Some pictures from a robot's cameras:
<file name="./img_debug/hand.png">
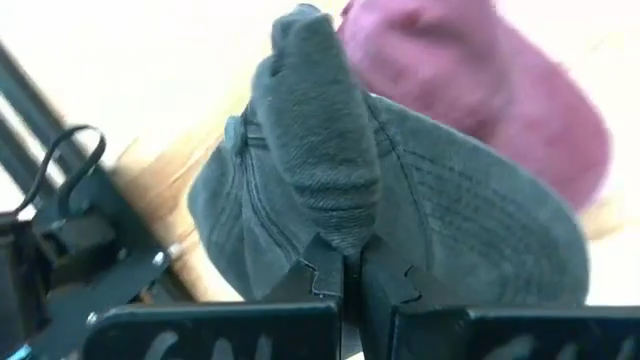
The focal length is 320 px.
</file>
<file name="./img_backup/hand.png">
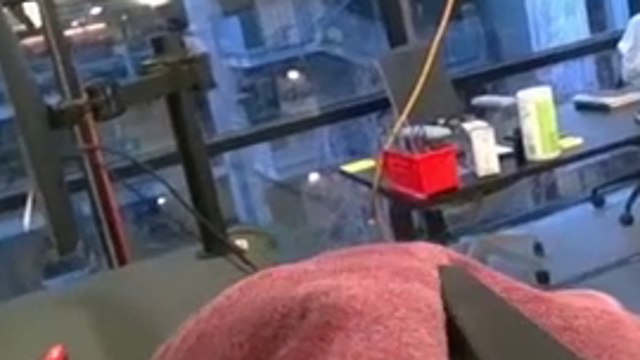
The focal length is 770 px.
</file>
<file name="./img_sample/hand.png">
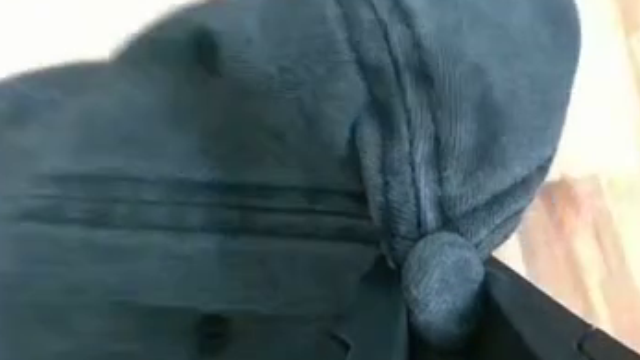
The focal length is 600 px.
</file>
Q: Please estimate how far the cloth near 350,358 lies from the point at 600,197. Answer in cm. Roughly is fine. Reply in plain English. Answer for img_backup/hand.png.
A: Around 450 cm, point to point.
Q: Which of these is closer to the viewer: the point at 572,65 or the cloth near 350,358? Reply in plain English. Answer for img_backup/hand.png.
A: Looks like the cloth near 350,358.
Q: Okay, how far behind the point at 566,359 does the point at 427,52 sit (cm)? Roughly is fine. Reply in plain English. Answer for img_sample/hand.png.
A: Depth difference is 3 cm.
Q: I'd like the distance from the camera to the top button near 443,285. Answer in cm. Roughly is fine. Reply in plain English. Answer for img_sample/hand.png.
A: It's 8 cm away.
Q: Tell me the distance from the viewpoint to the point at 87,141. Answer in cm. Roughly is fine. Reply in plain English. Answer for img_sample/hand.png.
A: Depth: 14 cm.
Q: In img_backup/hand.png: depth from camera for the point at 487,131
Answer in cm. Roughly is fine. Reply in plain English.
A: Its depth is about 243 cm.
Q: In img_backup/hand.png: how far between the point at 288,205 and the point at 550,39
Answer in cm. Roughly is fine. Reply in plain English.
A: Around 183 cm, point to point.
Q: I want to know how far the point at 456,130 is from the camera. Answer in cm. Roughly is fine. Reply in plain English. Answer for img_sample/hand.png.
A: Maybe 9 cm.
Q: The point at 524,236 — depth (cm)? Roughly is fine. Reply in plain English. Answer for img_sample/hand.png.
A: Maybe 18 cm.
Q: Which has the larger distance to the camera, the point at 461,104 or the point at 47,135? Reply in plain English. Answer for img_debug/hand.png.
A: the point at 47,135
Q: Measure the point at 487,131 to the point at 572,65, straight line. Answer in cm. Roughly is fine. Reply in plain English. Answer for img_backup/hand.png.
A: About 227 cm, straight-line.
